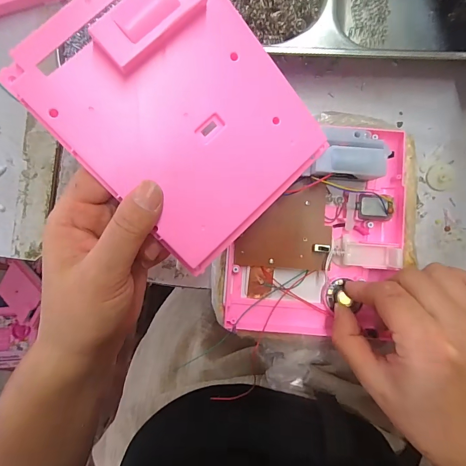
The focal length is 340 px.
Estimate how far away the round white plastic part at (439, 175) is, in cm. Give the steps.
Edges: (424, 177), (454, 177)
Physical span ≈ 2.6 cm
Apparent span = 454 − 424 = 30 px
Distance from the camera = focal length × physical span / apparent span = 340 × 2.6 / 30 = 29.5 cm
